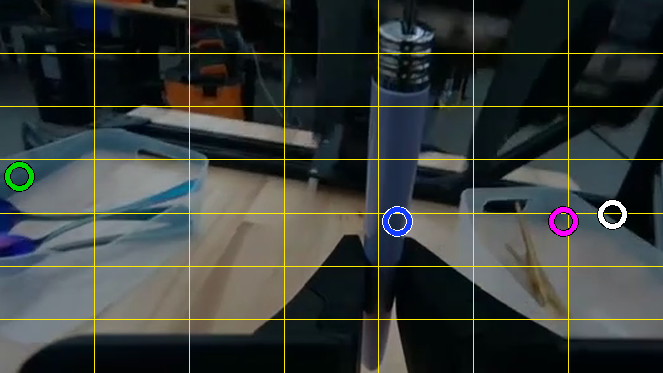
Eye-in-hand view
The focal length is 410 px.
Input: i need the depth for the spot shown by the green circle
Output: It's roughly 464 mm from the lens.
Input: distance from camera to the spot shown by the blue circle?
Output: Close to 81 mm.
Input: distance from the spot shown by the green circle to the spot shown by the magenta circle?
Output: Close to 632 mm.
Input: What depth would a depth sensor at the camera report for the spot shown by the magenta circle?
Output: It's about 487 mm away.
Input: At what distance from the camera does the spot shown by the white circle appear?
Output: Approximately 531 mm.
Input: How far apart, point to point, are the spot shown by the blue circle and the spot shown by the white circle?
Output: About 580 mm.
